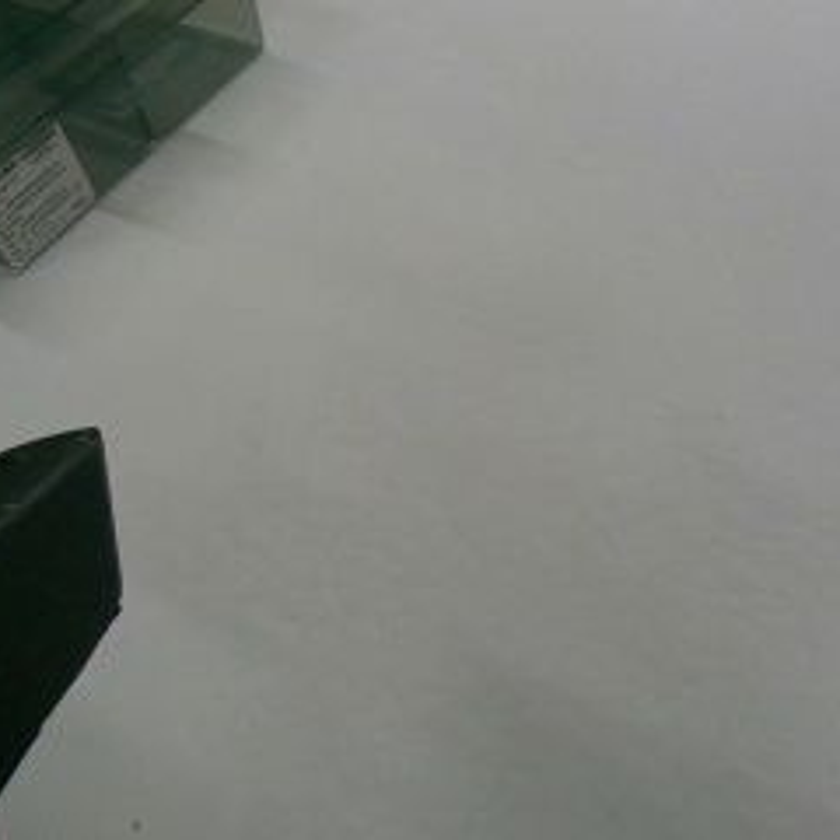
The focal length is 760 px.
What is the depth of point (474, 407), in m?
0.19
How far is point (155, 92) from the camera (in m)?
0.24
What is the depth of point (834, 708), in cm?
14.9
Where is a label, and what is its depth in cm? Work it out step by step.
Position in the image: (33, 197)
Edges: (8, 163), (61, 228)
Span in the image = √((61 - 8)² + (228 - 163)²) = 84 px
True span ≈ 2.4 cm
Distance from the camera = focal length × true span / span in the image = 760 × 2.4 / 84 = 21.7 cm
